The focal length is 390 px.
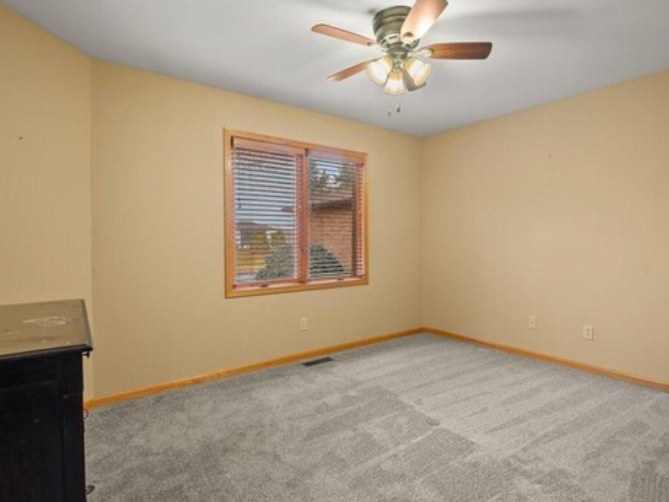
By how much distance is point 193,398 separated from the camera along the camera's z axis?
10.2 feet

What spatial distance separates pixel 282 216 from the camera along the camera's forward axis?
12.9ft

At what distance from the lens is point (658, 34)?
236 cm

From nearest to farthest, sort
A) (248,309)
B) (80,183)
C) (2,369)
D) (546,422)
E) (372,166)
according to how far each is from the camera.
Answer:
(2,369) < (546,422) < (80,183) < (248,309) < (372,166)

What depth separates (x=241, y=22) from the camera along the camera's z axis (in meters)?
2.41

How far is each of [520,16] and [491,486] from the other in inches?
102

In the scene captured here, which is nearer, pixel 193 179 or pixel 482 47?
pixel 482 47

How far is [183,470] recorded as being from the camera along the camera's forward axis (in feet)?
7.02

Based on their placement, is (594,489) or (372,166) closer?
(594,489)

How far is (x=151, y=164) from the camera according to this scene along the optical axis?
3231 millimetres

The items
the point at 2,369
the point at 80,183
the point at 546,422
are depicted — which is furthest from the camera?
the point at 80,183

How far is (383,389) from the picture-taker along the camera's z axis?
313cm

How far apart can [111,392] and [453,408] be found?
2.53 m

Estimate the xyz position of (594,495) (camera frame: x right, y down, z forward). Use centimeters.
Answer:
(122, 114, 175)

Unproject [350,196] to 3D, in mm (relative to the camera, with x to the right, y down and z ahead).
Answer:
(196, -628, 4452)

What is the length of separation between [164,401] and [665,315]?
13.0ft

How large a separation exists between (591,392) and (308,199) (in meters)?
3.04

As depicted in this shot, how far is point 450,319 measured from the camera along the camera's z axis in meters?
4.70

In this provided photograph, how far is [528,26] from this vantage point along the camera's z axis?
2.34 m

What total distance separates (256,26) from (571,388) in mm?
3511

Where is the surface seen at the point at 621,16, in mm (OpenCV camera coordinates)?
(1731, -1412, 2190)

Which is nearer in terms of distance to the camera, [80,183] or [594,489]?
[594,489]

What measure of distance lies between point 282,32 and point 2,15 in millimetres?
1575
